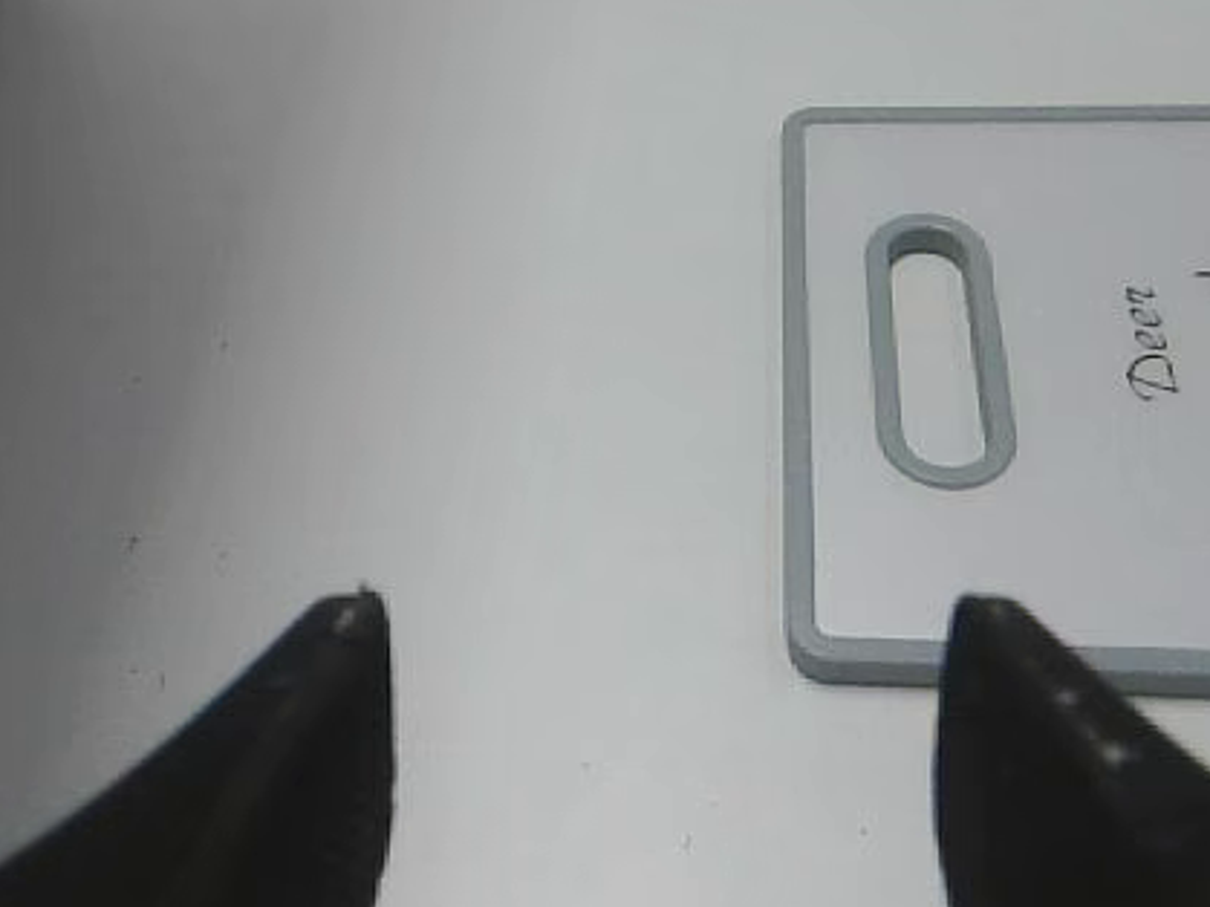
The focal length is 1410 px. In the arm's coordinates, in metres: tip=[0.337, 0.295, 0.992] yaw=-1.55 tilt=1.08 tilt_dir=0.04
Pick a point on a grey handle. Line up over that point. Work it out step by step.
Grey handle: at (945, 238)
Going straight down, the gripper lands: below the picture
Offset right in the picture ~ 0.095 m
Offset up in the picture ~ 0.283 m
Picture right, in the arm's axes = (cos(yaw), sin(yaw)) = (cos(-1.55), sin(-1.55)) = (0.021, -1.000)
Picture up, in the arm's axes = (-sin(yaw), cos(yaw)) = (1.000, 0.021)
Move = offset right * picture right + offset up * picture up = 0.095 * (0.021, -1.000) + 0.283 * (1.000, 0.021) = (0.285, -0.089) m
Target = tip + move = (0.337, 0.295) + (0.285, -0.089) = (0.622, 0.206) m
Distance to move = sqrt(0.285**2 + (-0.089)**2) = 0.299 m
Already lined up (within 0.02 m)? 0.299 >= 0.02, so no
